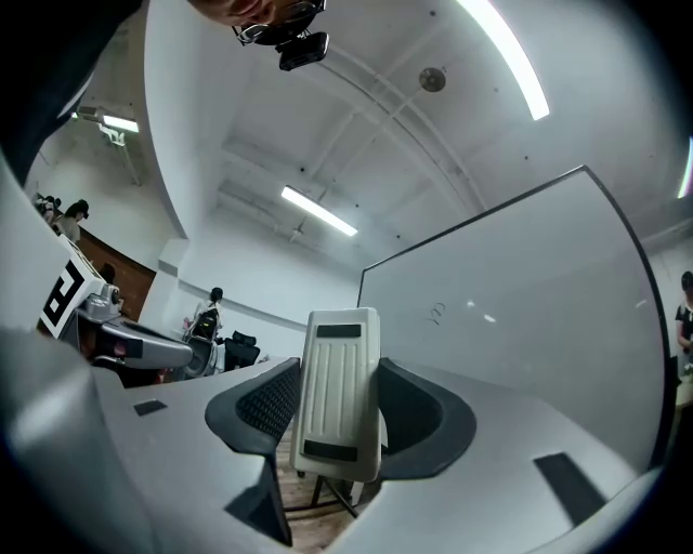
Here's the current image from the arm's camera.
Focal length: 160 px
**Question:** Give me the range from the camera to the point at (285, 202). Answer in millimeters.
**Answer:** 2909mm

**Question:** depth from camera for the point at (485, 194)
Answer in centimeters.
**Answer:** 206cm

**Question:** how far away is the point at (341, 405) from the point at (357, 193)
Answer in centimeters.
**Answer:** 299cm

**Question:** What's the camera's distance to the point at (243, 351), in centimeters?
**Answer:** 207cm

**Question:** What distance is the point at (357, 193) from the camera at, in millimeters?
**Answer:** 2642mm

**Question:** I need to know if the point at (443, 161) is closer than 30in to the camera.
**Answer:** No

